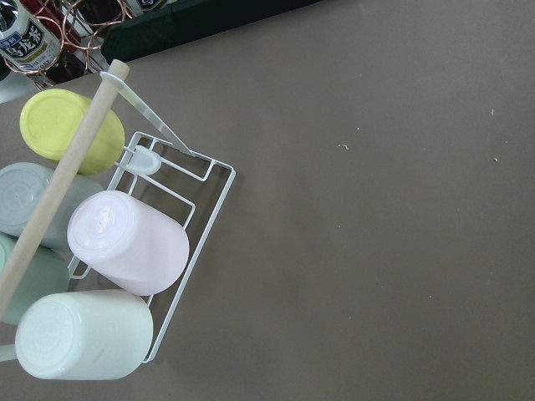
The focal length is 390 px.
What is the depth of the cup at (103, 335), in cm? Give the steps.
Physical span: about 10.1 cm
Edges: (16, 335), (152, 335)
Span in the image = 152 - 16 = 136 px
Distance = focal length * physical span / span in the image = 390 * 10.1 / 136 = 29.0 cm
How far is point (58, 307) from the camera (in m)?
0.273
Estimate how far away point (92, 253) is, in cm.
27.8
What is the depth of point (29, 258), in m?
0.277
